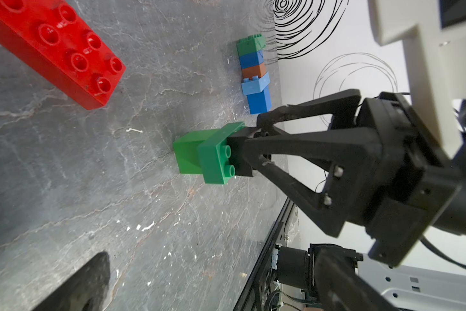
* **the green square brick at pixel (185, 157) axial distance ahead of gripper:** 11.1 centimetres.
* **left/right shift for the green square brick at pixel (185, 157):** Left 2.4 centimetres.
